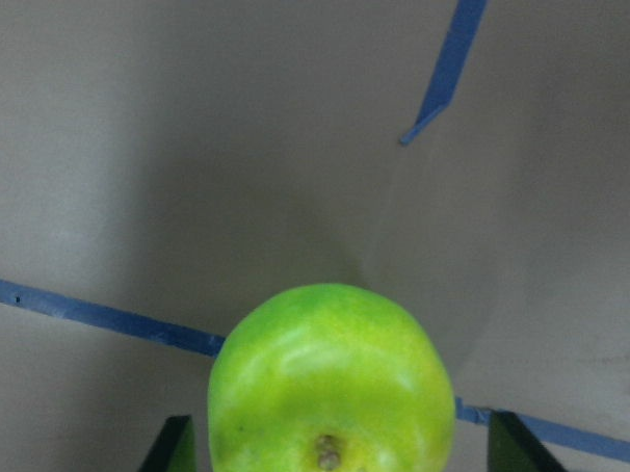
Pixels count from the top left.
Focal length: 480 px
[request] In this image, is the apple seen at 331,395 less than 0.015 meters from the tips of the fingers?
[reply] No
